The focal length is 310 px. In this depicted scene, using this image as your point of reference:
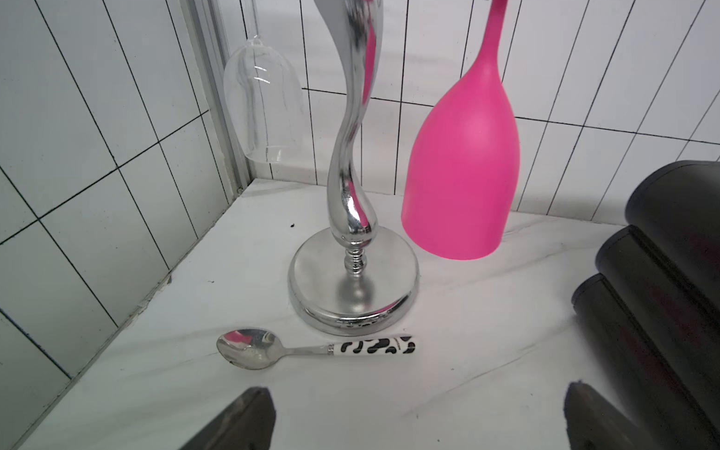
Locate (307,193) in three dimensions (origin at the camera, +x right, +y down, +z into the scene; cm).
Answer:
(-7.8, -4.6, 50.8)

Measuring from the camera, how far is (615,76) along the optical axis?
1.179 ft

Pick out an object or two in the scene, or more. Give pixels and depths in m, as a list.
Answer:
- spoon [317, 349]: 0.307 m

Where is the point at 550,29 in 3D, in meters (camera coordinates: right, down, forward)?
(0.236, -0.227, 0.350)

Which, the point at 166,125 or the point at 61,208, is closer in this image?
the point at 61,208

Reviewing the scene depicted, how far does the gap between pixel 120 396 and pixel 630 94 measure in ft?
2.082

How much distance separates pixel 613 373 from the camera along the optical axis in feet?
0.875

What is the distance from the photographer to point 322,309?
323 millimetres

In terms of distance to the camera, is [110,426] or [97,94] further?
[97,94]

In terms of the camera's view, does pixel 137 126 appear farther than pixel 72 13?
Yes

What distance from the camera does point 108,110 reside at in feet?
1.189

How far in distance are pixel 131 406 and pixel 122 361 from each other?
47 millimetres

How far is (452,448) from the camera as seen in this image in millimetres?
239

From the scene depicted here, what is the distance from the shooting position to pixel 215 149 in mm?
505

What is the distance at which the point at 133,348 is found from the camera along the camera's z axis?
32.2cm

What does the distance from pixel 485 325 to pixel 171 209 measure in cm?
42.1

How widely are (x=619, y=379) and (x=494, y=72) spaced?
11.33 inches

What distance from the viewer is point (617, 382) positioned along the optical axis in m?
0.264
